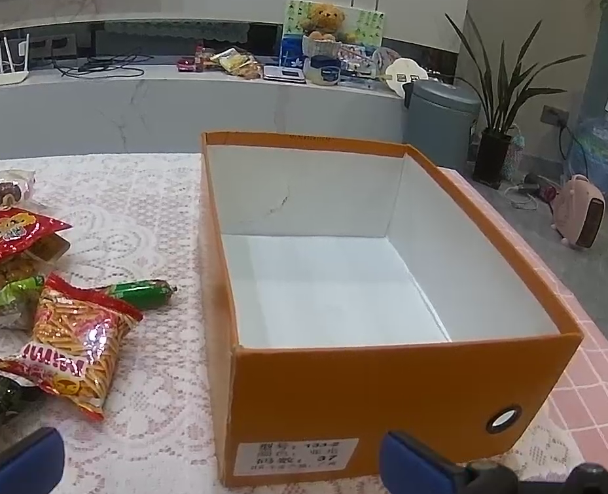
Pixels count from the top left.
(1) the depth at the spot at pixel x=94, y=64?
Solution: Roughly 1.67 meters.
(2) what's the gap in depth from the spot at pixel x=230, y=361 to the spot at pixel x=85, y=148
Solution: The gap is 1.40 meters.
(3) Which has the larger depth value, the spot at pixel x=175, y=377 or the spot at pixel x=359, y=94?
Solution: The spot at pixel x=359, y=94.
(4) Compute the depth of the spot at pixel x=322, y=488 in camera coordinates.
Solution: 0.28 meters.
